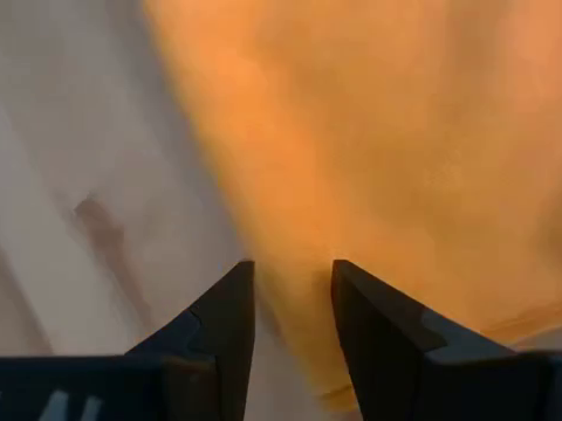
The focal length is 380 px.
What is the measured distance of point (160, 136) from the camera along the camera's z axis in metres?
0.146

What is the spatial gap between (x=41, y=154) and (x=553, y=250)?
0.192 m

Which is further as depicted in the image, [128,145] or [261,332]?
[128,145]

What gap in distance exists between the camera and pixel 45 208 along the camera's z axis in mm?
159

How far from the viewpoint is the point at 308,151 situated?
11.9 centimetres

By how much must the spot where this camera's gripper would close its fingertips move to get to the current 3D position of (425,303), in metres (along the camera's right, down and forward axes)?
(0.037, 0.008, 0.002)

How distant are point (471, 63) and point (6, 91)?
19.3 centimetres

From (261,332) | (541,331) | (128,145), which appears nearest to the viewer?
(541,331)

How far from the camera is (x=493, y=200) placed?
0.111m

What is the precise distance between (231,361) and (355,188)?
6.8 cm

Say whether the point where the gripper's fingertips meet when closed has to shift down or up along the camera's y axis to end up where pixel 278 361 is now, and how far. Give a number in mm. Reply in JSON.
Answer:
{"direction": "down", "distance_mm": 33}

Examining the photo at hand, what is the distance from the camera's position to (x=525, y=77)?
0.111 metres

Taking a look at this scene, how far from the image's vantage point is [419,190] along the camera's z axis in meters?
0.114

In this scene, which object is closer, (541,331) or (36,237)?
(541,331)

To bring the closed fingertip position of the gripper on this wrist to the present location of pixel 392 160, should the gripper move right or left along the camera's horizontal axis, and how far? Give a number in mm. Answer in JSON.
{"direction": "right", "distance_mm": 29}

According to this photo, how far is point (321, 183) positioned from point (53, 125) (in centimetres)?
12.4

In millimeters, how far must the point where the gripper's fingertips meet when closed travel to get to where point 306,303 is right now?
11

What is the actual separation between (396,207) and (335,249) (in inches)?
0.86

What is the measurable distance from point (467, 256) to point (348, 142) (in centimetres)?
4.8

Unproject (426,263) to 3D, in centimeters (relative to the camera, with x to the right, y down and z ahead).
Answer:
(4.2, 1.5, 11.1)

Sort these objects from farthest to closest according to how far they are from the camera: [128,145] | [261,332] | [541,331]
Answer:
[128,145], [261,332], [541,331]

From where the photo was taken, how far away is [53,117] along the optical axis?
16.1 centimetres

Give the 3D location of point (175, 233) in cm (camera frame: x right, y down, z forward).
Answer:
(-4.0, 0.9, 14.2)

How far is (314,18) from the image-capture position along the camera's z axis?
0.121m

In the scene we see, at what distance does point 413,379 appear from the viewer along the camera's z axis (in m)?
0.062

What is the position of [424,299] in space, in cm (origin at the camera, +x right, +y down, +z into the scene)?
(4.1, 2.6, 11.1)

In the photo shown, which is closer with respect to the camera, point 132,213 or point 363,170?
point 363,170
